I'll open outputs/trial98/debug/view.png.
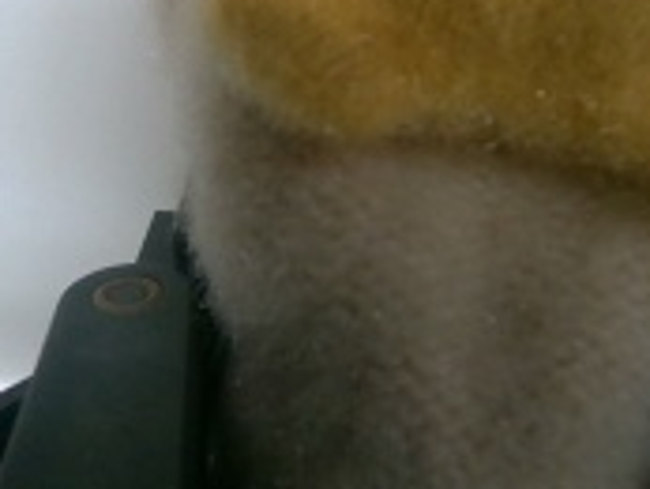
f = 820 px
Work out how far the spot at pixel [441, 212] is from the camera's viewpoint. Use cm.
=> 6.2 cm.
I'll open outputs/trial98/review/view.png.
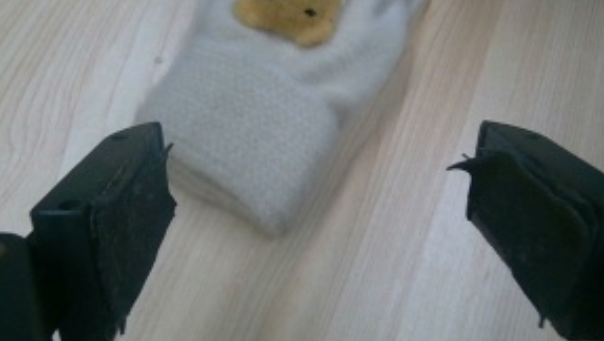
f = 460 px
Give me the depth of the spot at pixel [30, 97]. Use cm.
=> 21.3 cm.
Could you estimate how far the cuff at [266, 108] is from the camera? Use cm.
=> 17.9 cm.
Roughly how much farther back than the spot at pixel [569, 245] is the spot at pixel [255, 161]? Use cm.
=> 10.7 cm.
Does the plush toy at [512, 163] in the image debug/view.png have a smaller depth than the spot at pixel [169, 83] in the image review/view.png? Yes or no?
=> Yes.
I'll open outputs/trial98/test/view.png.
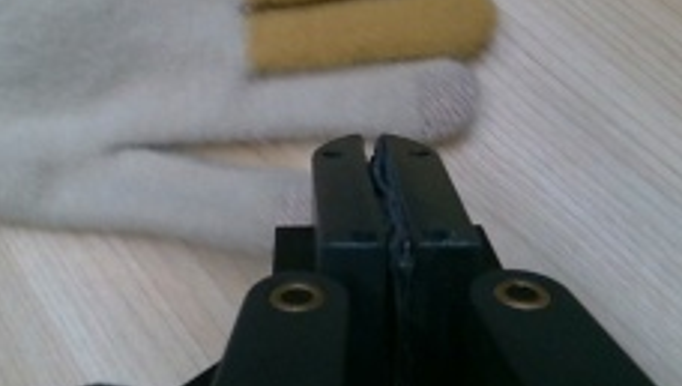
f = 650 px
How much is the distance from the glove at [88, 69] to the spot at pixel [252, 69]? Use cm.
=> 4.4 cm.
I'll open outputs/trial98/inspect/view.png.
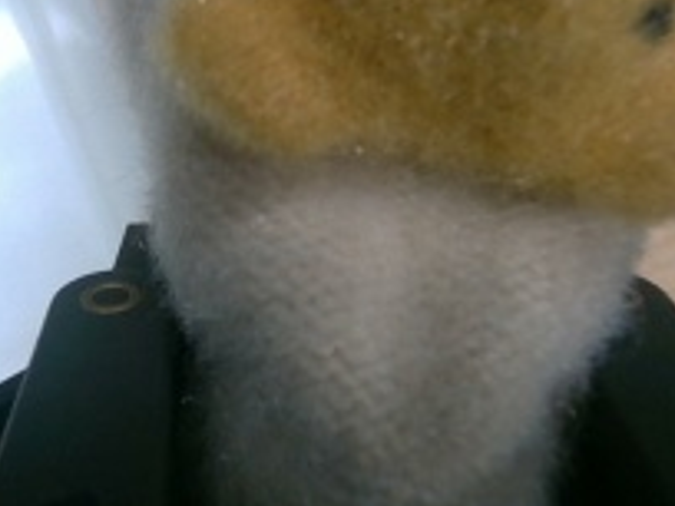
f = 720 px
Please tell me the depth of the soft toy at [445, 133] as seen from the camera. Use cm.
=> 6.4 cm.
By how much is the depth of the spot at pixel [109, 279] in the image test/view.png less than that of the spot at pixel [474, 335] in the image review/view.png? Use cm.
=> 3.2 cm.
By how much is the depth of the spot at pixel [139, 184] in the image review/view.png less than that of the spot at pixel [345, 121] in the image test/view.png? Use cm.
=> 8.6 cm.
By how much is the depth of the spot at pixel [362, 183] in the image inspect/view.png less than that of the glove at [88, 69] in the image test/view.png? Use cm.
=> 10.4 cm.
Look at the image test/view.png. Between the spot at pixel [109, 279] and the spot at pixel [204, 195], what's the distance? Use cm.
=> 3.2 cm.
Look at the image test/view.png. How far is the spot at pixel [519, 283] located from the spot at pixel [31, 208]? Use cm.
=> 13.9 cm.
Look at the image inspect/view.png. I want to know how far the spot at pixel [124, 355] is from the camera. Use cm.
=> 7.0 cm.
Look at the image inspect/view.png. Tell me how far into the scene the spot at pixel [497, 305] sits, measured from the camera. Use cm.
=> 6.5 cm.
